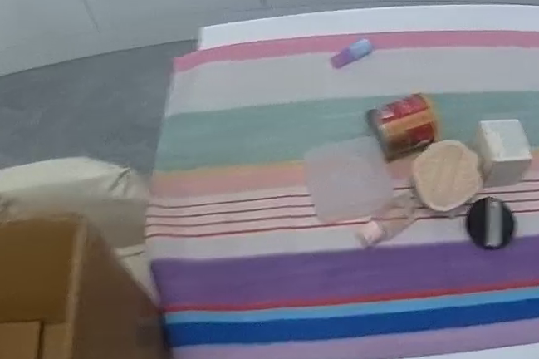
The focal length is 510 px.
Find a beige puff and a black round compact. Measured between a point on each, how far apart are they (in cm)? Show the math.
Beige puff: at (447, 176), depth ≈ 48.6 cm
Black round compact: at (491, 222), depth ≈ 49.1 cm
Offset in the image plane ≈ 6.4 cm
Depth offset = 49.1 - 48.6 = 0.5 cm
Straight-line distance = √(offset in the image plane² + depth offset²) = √(6.4² + 0.5²) = 6.4 cm
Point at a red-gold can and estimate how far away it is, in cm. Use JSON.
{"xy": [405, 125], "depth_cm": 50.7}
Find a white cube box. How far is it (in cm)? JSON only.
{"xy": [503, 151], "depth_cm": 48.4}
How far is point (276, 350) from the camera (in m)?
0.463
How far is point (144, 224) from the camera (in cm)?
53.6
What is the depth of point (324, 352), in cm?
46.0
